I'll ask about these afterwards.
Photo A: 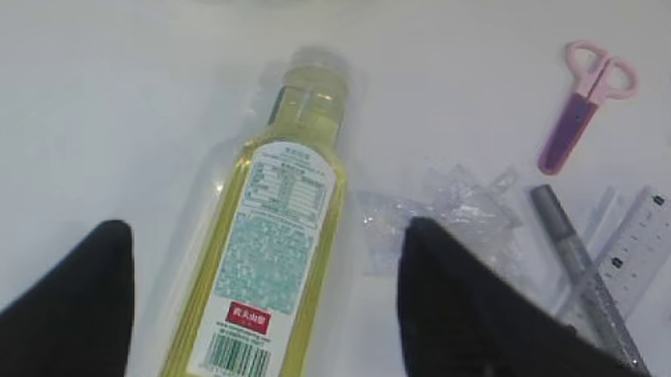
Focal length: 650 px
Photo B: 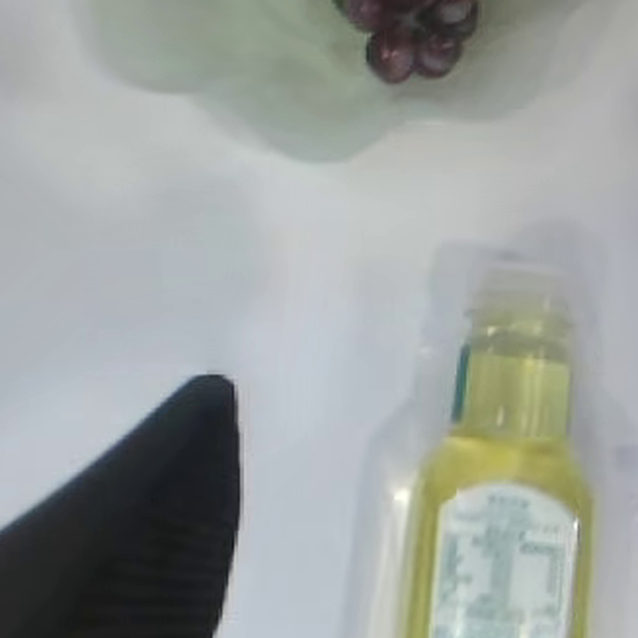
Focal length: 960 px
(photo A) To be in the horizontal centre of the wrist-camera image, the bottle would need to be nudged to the right.
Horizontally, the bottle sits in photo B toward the right.
